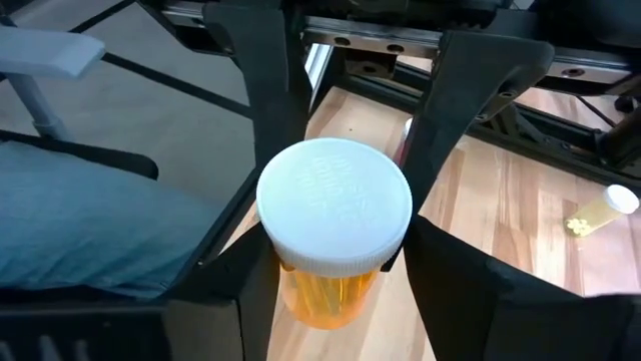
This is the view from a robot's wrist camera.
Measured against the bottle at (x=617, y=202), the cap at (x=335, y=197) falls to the left in the image.
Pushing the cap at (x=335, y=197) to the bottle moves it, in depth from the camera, farther
